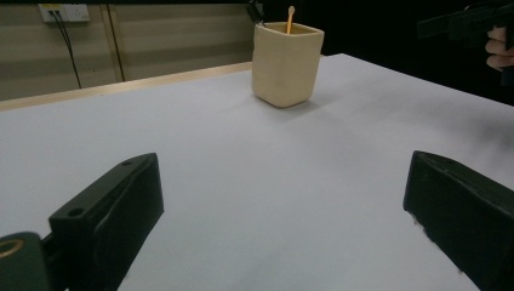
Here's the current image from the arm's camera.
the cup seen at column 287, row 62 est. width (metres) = 0.10
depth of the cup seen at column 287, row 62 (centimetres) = 36
